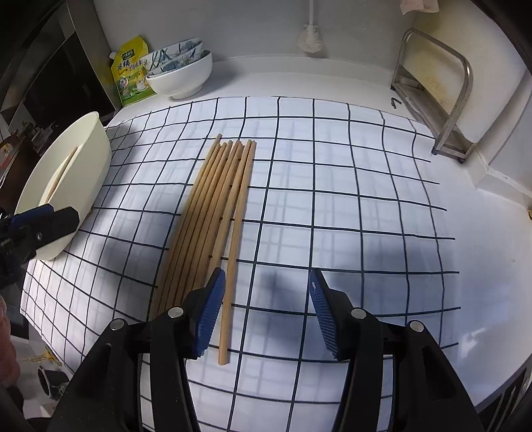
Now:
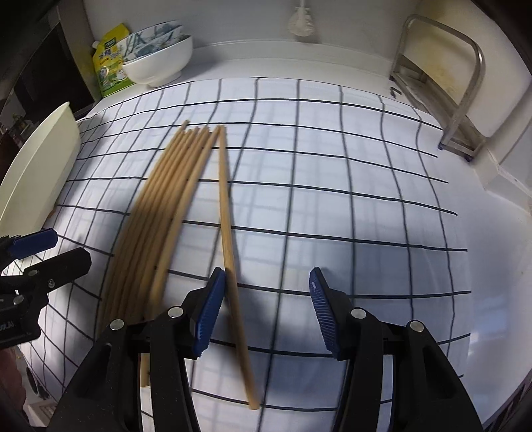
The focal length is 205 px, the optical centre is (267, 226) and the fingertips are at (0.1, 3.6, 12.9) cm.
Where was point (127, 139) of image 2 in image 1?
[163, 149]
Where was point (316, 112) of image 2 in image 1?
[329, 128]
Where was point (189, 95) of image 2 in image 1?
[218, 110]
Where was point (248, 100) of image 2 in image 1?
[272, 117]
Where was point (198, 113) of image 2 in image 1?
[228, 128]
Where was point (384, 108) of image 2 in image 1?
[385, 123]
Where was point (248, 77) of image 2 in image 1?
[269, 96]
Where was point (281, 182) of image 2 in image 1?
[305, 188]
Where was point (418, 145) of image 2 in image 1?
[413, 152]
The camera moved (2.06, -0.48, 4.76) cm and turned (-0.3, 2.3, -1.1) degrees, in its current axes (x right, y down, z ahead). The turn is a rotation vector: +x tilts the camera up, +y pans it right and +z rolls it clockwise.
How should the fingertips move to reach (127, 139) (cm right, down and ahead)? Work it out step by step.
Match in image 1: (163, 149)
Lens distortion: too large to triangulate
Depth by eye ≈ 19.7 cm
Right of the camera ≈ -17.8 cm
Down from the camera ≈ -11.1 cm
Offset = (right, down, depth) - fingertips = (-17.8, -11.1, 19.7) - (0.1, 3.6, 12.9) = (-17.9, -14.7, 6.8) cm
If I closed now, would that point be between the fingertips? no
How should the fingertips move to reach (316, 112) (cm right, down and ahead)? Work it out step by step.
Match in image 1: (329, 128)
Lens distortion: too large to triangulate
Depth by eye ≈ 19.0 cm
Right of the camera ≈ 5.3 cm
Down from the camera ≈ -12.3 cm
Offset = (right, down, depth) - fingertips = (5.3, -12.3, 19.0) - (0.1, 3.6, 12.9) = (5.2, -15.9, 6.1) cm
If I closed now, would that point be between the fingertips? no
